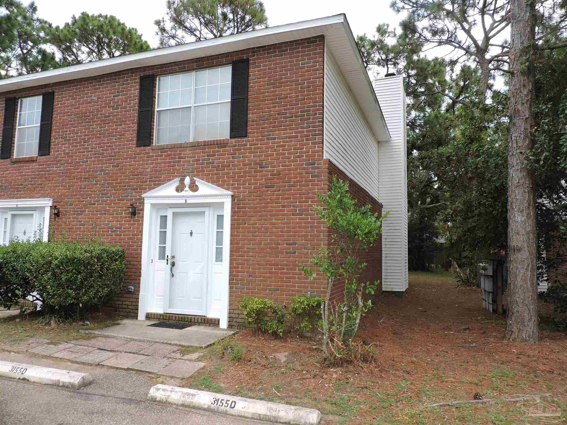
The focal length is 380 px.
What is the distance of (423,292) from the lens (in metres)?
14.3

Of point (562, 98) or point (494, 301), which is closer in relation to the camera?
point (562, 98)

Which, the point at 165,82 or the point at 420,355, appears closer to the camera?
the point at 420,355

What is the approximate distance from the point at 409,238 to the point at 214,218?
19.7 m

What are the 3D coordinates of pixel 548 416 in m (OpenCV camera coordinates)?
(2.56, 1.97, 3.70)

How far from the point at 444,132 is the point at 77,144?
16.6m

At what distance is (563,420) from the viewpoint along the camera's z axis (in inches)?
142

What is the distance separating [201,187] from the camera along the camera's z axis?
718cm

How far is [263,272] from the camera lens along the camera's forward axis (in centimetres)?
661

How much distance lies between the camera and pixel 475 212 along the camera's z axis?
348 inches

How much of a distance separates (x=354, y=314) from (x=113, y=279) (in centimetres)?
457

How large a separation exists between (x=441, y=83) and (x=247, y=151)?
17.6 metres

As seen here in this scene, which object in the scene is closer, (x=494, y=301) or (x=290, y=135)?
(x=290, y=135)

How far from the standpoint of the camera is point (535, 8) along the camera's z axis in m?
7.09

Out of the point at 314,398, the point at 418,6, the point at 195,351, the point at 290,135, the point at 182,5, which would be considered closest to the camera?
the point at 314,398

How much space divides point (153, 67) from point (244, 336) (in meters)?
5.64

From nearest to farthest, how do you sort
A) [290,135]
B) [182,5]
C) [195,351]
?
[195,351]
[290,135]
[182,5]

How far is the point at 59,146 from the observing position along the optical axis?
8.56m

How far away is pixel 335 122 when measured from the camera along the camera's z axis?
7371 millimetres

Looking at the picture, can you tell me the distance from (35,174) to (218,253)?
5024mm

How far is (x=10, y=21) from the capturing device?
629 inches

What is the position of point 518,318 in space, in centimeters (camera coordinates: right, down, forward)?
(407, 184, 664)

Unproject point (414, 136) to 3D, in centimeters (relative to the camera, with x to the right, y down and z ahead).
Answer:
(681, -394, 1994)
